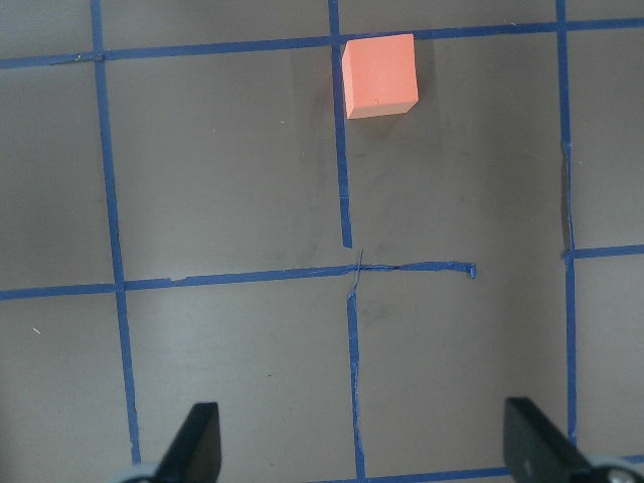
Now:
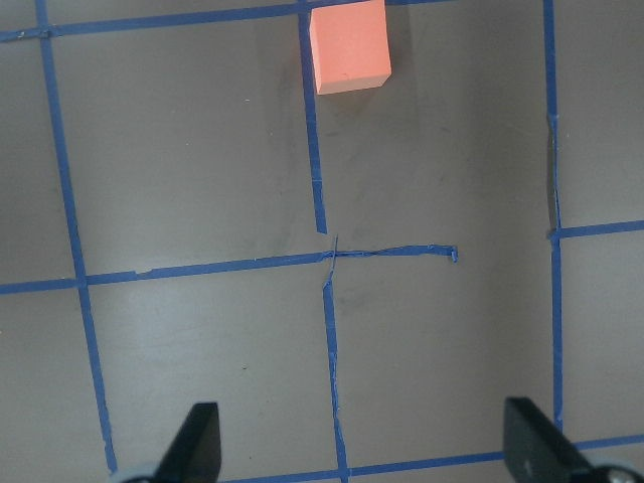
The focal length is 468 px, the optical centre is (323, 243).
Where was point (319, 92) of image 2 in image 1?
[349, 116]
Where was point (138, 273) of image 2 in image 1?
[173, 280]
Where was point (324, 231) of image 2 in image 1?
[349, 246]
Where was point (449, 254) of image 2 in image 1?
[467, 270]
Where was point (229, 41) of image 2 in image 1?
[268, 68]
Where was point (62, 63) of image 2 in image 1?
[114, 85]
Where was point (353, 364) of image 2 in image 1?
[374, 375]
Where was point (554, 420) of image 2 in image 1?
[568, 435]
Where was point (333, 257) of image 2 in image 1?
[358, 270]
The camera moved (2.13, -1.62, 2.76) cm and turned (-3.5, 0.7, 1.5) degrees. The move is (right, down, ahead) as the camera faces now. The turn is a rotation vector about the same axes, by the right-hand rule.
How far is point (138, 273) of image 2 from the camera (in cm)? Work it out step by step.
In image 1: (173, 280)
Lens distortion: small
Corrected for the turn = (173, 280) rotated by (3.5, -0.7, -1.5) degrees = (168, 255)
Shift in x = 168 − 138 = 30 px
Pixels from centre = 168 − 323 = -155 px
Depth = (focal length × move right − pixels from centre × move ahead) ÷ shift = (468 × 2.13 − (-155) × 2.76) ÷ 30 = (996.84 − (-427.8)) ÷ 30 = 1424.64 ÷ 30 = 47.5 cm
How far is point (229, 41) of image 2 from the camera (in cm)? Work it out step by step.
In image 1: (268, 68)
Lens distortion: small
Corrected for the turn = (268, 68) rotated by (3.5, -0.7, -1.5) degrees = (256, 36)
Shift in x = 256 − 229 = 27 px
Pixels from centre = 256 − 323 = -67 px
Depth = (focal length × move right − pixels from centre × move ahead) ÷ shift = (468 × 2.13 − (-67) × 2.76) ÷ 27 = (996.84 − (-184.92)) ÷ 27 = 1181.76 ÷ 27 = 43.8 cm
